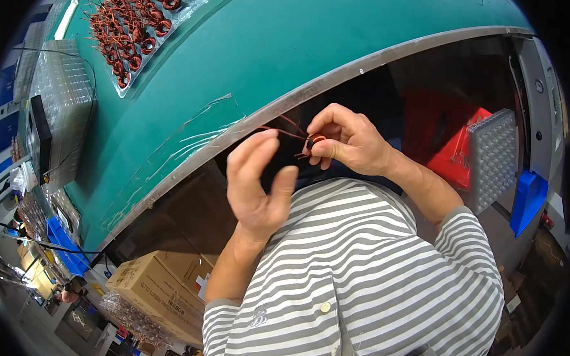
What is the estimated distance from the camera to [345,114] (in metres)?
0.21

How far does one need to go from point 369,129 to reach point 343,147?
0.04 metres

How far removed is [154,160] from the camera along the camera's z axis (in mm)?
263

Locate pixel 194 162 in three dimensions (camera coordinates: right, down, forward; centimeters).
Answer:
(-12.9, -2.3, 26.1)

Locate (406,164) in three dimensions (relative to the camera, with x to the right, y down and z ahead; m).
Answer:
(0.176, -0.021, 0.246)

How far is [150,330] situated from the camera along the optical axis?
451 millimetres

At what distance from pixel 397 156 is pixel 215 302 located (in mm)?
373

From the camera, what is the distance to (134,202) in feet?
0.97

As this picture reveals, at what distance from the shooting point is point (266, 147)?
0.591 ft

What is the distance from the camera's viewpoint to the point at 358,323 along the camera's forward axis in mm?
135

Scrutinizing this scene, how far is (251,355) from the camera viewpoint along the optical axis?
0.15 meters

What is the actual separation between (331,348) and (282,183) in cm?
17.6

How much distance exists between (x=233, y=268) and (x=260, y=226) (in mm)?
116

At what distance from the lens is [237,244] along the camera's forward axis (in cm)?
27.9

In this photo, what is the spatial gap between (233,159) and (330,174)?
228 mm

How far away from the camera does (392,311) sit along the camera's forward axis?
0.14 metres

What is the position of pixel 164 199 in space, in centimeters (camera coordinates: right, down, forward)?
(-67.2, 11.1, 94.7)

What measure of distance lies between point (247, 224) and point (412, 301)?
0.20 metres
